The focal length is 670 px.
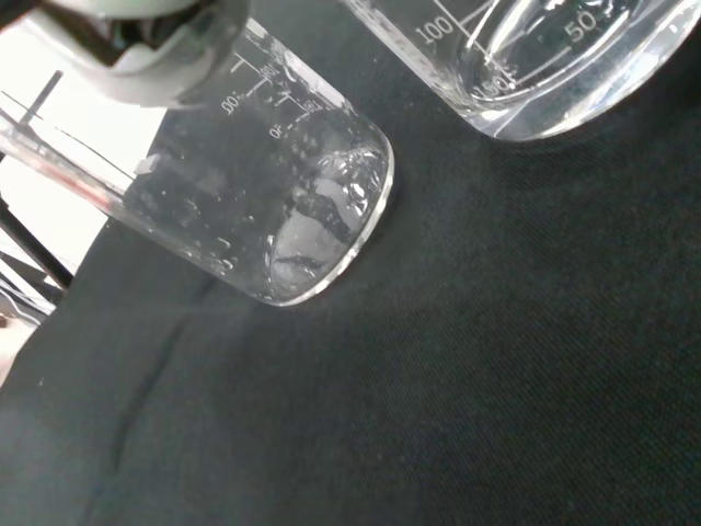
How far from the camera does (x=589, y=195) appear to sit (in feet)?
0.42

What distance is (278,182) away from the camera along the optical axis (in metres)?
0.17

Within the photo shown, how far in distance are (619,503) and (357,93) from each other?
7.07 inches

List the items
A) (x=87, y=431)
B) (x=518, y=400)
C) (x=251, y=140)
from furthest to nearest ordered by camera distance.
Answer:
(x=87, y=431), (x=251, y=140), (x=518, y=400)

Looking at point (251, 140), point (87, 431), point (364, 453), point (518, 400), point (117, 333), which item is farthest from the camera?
point (117, 333)

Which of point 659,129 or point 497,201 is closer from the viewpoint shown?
point 659,129

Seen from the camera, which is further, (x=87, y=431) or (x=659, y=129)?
(x=87, y=431)

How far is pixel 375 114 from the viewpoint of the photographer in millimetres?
221

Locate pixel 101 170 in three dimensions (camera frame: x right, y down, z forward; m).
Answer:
(-0.060, -0.022, 0.160)

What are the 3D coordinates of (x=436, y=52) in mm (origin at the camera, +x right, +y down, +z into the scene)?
(16, -42, 132)

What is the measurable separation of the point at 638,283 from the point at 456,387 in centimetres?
3.8

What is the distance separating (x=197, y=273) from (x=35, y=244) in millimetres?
429

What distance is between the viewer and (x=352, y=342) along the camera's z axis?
0.530 feet

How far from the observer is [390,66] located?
23.1 cm

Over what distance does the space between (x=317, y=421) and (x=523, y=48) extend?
0.09 meters

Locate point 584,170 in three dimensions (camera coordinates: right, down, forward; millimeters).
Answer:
(45, -18, 132)

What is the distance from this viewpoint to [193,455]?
19.2cm

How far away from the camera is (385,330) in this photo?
0.15 metres

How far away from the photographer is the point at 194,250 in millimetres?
178

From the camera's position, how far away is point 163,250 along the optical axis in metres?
0.32

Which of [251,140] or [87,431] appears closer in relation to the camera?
[251,140]

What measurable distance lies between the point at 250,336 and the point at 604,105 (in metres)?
0.12

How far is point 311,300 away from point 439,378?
0.208 ft
